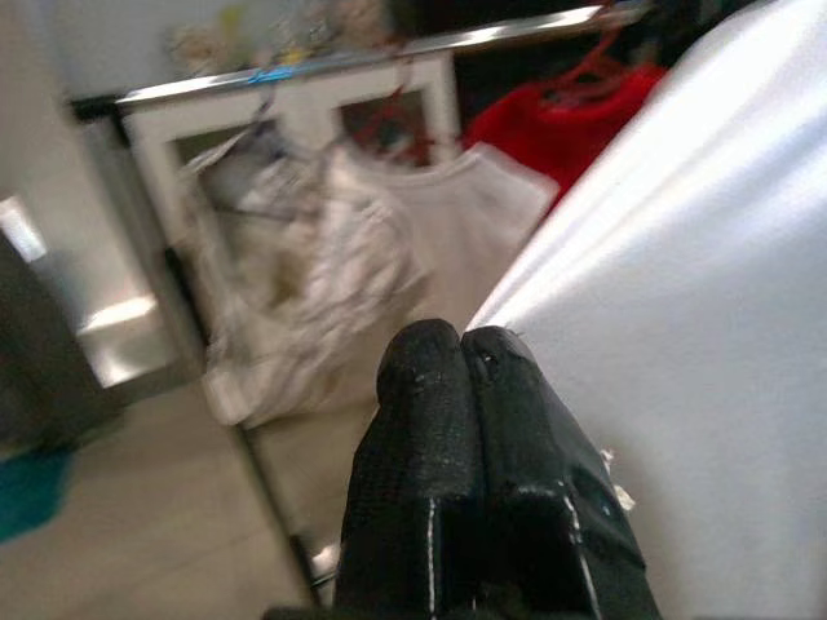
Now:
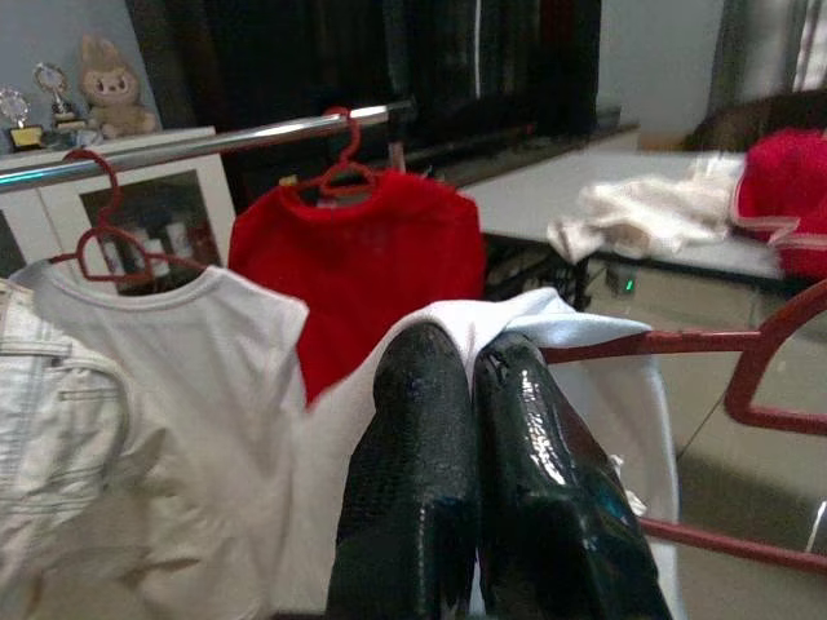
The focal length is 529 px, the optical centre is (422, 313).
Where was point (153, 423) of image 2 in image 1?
[419, 270]
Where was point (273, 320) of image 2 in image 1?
[516, 202]
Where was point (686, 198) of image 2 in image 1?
out of view
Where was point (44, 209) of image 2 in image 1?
[309, 117]
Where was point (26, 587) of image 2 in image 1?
[327, 376]
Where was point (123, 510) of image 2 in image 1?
[385, 342]
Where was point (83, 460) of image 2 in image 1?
[372, 288]
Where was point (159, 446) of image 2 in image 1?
[420, 292]
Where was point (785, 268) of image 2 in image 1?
out of view
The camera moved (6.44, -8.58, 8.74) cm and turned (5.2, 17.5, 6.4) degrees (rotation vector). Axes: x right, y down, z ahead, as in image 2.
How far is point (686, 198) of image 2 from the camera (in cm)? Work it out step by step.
Same point in image 1: out of view, so can't triangulate
Depth by eye: about 72.0 cm
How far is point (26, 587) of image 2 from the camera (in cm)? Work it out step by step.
Same point in image 1: (327, 376)
Lens distortion: small
Corrected for the turn = (327, 376) rotated by (-5.2, -17.5, -6.4) degrees = (153, 457)
Shift in y = 457 - 587 = -130 px
Pixels from centre = 457 - 313 = 144 px
Depth = (focal length * move down - pixels from centre * move ahead) / shift = (529 * (-8.58) - 144 * 8.74) / (-130) = (-4538.82 - 1258.56) / (-130) = -5797.38 / (-130) = 44.6 cm
